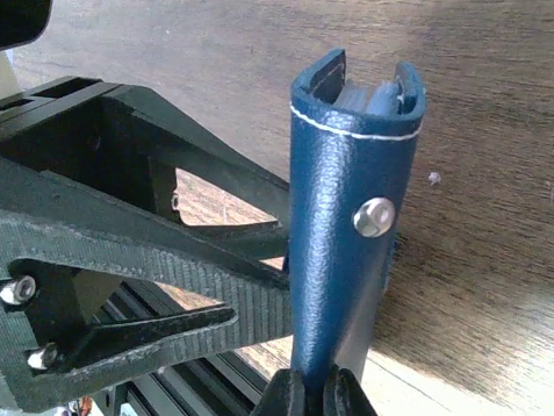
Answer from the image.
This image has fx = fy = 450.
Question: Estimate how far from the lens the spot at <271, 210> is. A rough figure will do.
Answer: approximately 0.14 metres

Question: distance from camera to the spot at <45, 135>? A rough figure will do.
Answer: approximately 0.13 metres

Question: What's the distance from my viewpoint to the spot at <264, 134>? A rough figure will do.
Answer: approximately 0.21 metres

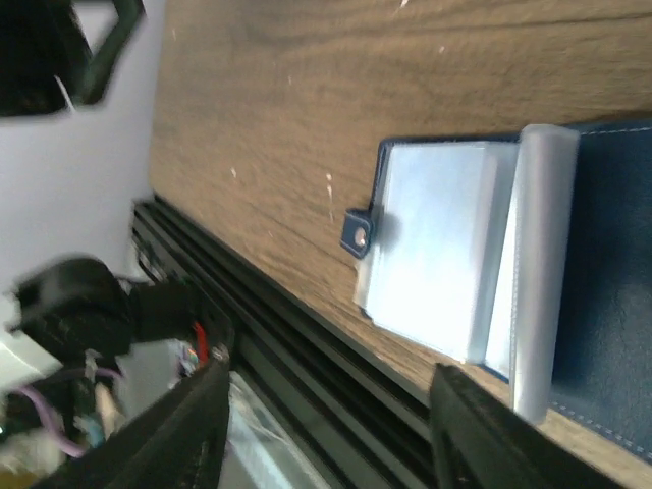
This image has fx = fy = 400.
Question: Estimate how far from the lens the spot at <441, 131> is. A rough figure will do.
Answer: approximately 0.20 metres

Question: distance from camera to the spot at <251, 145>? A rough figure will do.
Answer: approximately 0.35 metres

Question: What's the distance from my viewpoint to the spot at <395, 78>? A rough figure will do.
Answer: approximately 0.22 metres

